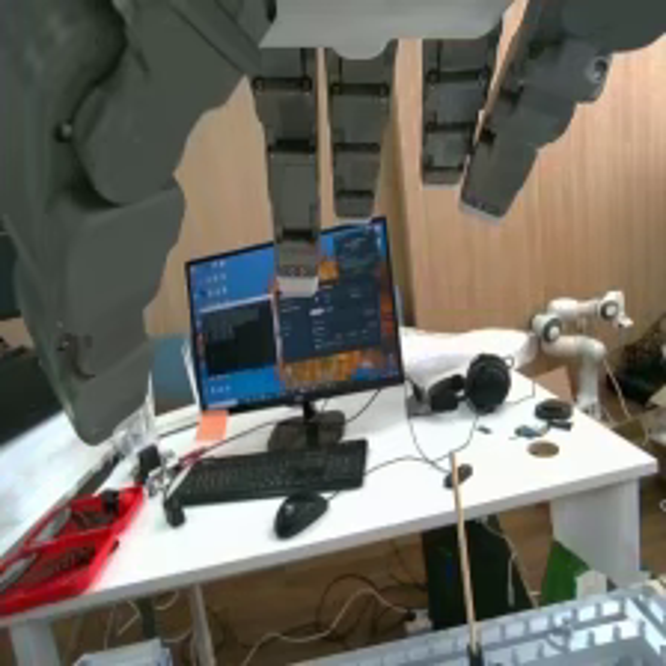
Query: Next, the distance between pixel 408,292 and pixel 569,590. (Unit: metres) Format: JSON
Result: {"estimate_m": 1.73}
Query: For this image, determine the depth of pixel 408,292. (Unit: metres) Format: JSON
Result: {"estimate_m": 2.65}
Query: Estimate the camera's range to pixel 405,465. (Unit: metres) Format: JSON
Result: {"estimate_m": 0.86}
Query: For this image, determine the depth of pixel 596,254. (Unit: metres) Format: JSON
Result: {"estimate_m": 2.65}
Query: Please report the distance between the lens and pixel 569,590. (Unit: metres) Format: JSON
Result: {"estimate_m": 1.08}
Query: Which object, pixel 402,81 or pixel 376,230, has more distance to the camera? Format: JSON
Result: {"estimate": "pixel 402,81"}
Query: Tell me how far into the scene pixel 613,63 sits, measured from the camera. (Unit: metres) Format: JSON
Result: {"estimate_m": 2.57}
